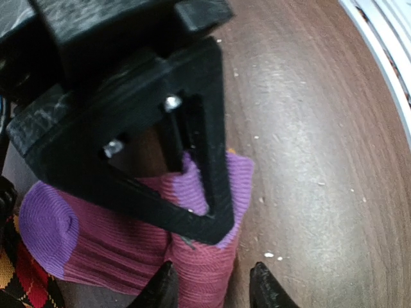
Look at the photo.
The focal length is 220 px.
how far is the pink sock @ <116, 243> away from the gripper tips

0.059 m

